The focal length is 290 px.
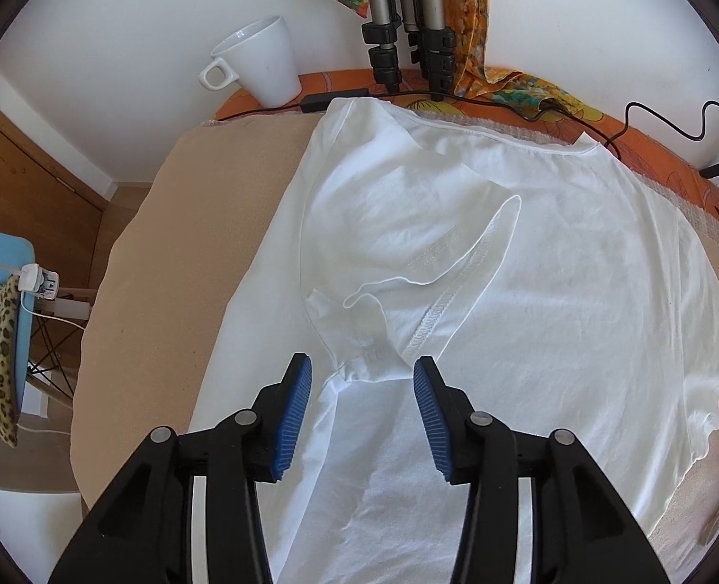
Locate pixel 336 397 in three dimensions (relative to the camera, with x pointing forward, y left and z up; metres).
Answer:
(0.141, 0.012, -0.053)

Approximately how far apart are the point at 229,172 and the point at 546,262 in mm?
259

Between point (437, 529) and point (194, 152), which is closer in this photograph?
point (437, 529)

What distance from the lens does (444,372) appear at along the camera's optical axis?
5.28 inches

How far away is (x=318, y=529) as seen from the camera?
0.118 metres

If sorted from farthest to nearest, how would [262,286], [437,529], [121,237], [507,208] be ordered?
[121,237], [262,286], [507,208], [437,529]

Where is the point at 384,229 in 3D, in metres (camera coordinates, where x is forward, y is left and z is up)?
(0.166, -0.014, 0.036)

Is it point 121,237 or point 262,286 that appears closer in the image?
point 262,286

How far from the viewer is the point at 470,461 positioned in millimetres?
62

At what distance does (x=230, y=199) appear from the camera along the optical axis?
0.710 ft

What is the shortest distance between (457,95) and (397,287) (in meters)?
0.189

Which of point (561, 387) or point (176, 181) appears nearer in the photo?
point (561, 387)

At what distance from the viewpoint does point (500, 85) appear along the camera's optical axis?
0.190 m

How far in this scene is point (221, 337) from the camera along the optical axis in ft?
0.546

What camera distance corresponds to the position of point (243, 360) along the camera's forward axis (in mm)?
159

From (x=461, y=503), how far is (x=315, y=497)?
7.5 centimetres

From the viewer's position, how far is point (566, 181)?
14.7cm

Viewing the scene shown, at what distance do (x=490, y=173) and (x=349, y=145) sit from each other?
0.094 m

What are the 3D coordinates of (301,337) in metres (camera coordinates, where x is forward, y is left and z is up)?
(0.156, 0.032, -0.025)

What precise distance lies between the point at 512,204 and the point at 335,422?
0.157 meters

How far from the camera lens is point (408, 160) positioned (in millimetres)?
171

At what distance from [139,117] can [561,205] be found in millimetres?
780

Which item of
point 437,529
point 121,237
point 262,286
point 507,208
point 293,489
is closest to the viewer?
point 437,529
